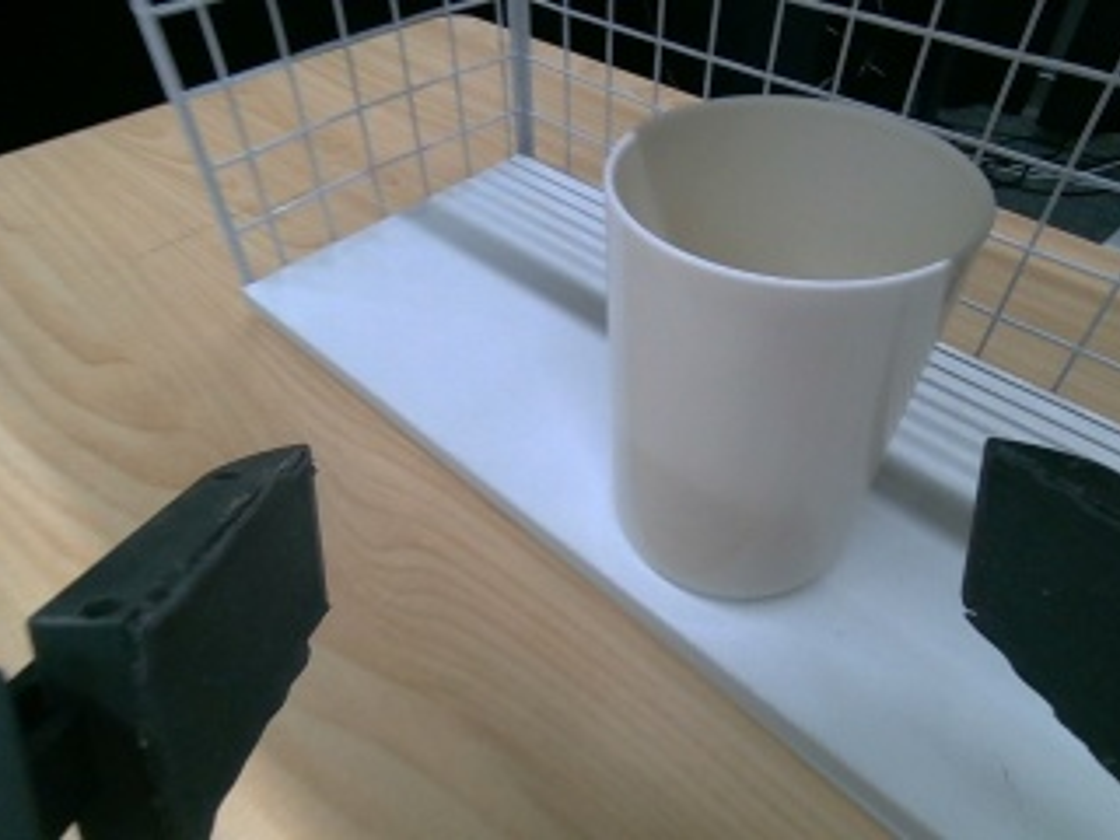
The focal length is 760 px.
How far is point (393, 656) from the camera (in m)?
0.205
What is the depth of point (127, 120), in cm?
44.4
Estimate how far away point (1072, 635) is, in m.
0.076
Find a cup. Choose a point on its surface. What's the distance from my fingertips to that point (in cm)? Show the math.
Where the fingertips would meet: pixel (639, 463), depth ≈ 11.2 cm
Cup: pixel (778, 330), depth ≈ 12.9 cm
Ahead = object depth - fingertip depth = 12.9 - 11.2 = 1.7 cm
Right of the fingertips ≈ 2.5 cm
Down from the fingertips ≈ -2.1 cm
Distance = √(ahead² + right² + down²) = √(1.7² + 2.5² + (-2.1)²) = 3.7 cm
